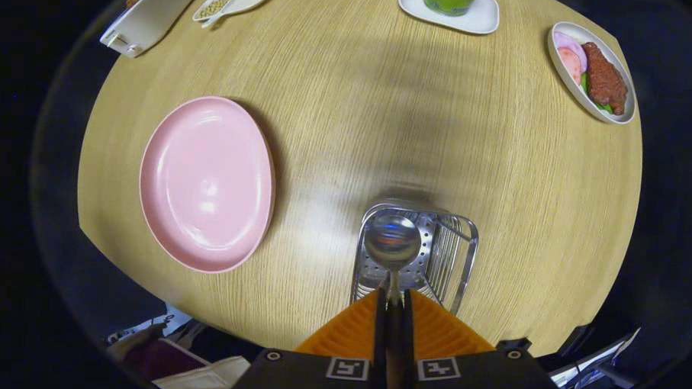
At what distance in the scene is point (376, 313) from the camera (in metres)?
0.11

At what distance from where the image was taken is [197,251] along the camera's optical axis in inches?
10.35

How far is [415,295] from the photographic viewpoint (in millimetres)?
126

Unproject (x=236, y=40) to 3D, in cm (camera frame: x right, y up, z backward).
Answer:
(-16.5, 23.6, -25.4)

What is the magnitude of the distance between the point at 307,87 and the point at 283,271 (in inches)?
9.05

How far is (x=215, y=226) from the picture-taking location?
0.856ft

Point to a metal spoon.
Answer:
[393,241]

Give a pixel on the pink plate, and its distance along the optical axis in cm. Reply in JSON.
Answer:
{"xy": [207, 182], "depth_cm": 25.9}

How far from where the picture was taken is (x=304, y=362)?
0.216 feet

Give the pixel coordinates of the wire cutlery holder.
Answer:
(452, 255)

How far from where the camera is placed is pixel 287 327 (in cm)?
26.5

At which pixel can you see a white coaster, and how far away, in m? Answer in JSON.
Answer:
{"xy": [481, 18], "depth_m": 0.211}

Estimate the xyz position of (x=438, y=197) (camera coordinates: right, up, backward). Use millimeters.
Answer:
(92, -3, -239)

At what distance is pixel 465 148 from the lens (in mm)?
234

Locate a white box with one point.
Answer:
(149, 14)

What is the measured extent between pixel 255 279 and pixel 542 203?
1.147ft

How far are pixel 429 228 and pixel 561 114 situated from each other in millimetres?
247

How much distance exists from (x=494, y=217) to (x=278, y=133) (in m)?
0.25

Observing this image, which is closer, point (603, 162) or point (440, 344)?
point (440, 344)

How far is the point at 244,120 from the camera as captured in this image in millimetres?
236
